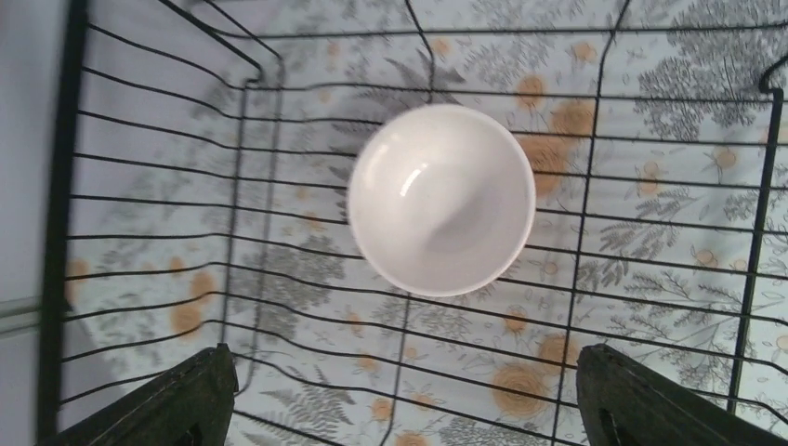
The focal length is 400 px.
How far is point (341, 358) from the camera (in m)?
0.35
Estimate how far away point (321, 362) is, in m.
0.36
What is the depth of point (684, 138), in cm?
27.2
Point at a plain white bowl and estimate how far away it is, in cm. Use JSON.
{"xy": [441, 192], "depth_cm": 30.9}
